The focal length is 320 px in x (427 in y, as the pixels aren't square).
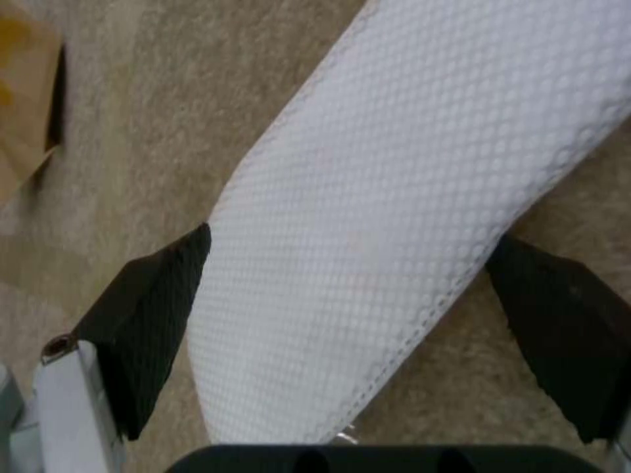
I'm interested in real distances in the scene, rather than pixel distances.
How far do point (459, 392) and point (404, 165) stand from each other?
6.6cm

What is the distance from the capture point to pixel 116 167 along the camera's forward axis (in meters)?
0.248

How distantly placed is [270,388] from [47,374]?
97mm

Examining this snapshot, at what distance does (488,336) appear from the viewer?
0.113m

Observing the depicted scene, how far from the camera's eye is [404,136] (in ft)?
0.412

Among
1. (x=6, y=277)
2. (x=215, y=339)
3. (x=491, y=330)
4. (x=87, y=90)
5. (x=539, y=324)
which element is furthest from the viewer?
(x=6, y=277)

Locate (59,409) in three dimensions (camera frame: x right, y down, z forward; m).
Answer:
(-0.048, 0.024, 0.060)

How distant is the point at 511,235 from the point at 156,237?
20.4 centimetres

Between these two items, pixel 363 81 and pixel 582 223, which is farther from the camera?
pixel 363 81

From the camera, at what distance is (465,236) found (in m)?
0.112

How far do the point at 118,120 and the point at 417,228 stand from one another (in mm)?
241

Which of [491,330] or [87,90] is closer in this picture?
[491,330]

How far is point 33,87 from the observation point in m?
0.281

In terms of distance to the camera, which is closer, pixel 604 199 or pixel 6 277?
pixel 604 199

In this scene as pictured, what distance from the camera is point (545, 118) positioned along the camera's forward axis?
10.2cm

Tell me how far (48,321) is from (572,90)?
39.4cm

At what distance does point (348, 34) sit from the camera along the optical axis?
0.471 feet

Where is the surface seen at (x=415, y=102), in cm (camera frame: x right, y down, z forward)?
(3.8, -3.9, 12.4)

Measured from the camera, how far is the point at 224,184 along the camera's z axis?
7.23 inches

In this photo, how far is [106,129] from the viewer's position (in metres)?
0.259

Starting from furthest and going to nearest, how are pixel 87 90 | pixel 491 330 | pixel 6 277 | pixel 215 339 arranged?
1. pixel 6 277
2. pixel 87 90
3. pixel 215 339
4. pixel 491 330

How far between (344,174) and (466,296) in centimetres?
6.0

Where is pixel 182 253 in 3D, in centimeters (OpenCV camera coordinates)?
(-4.3, 0.4, 10.2)
